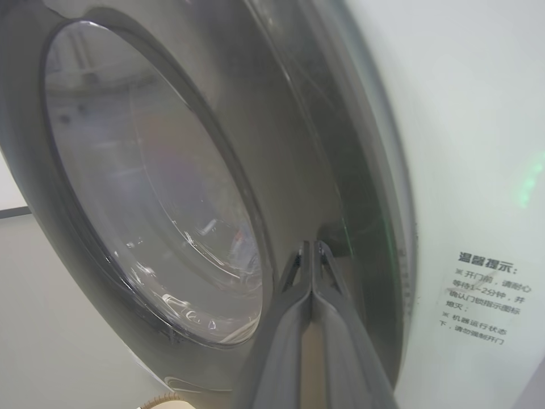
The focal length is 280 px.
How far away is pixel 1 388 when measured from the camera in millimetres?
616

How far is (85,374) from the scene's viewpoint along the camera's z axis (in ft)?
2.07

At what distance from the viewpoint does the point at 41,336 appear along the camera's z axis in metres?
0.75

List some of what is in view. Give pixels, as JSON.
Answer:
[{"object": "printed notice", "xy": [479, 300]}]

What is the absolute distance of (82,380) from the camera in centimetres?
61.9

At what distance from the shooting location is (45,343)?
0.72m

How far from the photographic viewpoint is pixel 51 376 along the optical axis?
25.03 inches

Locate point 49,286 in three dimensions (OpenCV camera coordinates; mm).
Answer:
(-720, 264, 935)

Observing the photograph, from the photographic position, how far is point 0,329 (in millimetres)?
782

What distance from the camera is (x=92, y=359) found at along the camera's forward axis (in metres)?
0.67

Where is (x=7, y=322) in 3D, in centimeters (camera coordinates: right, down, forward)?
(-73.8, 33.0, 80.0)
